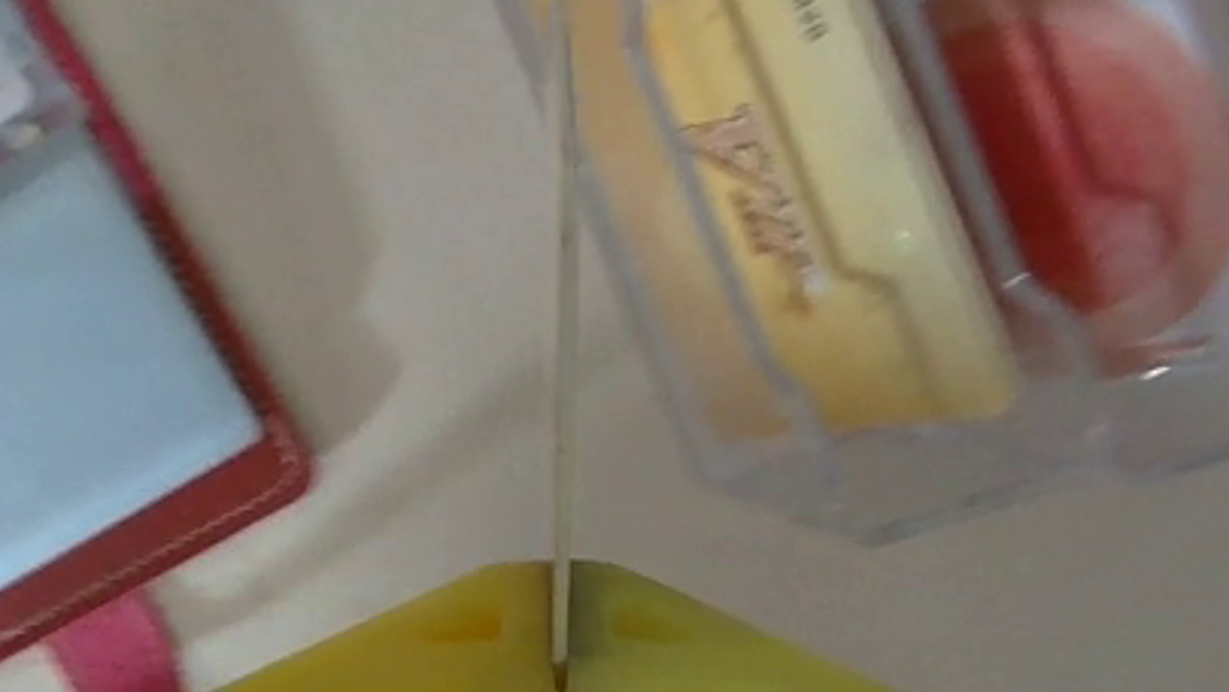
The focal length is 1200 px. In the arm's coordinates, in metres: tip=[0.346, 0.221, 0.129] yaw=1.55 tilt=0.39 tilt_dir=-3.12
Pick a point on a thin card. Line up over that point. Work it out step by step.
Thin card: at (559, 353)
Going straight down, the gripper lands at: (568, 347)
Gap right in the image ≈ -0.001 m
Gap up in the image ≈ -0.001 m
Image right, in the arm's axes = (cos(yaw), sin(yaw)) = (cos(1.55), sin(1.55)) = (0.021, 1.000)
Image up, in the arm's axes = (-sin(yaw), cos(yaw)) = (-1.000, 0.021)
Move = gap right * image right + gap up * image up = -0.001 * (0.021, 1.000) + (-0.001) * (-1.000, 0.021) = (0.001, -0.001) m
New position = tip + move = (0.346, 0.221) + (0.001, -0.001) = (0.347, 0.220) m
Distance to move = sqrt(0.001^2 + (-0.001)^2) = 0.001 m
Lined up before moving (within 0.02 m)? 0.001 < 0.02, so yes
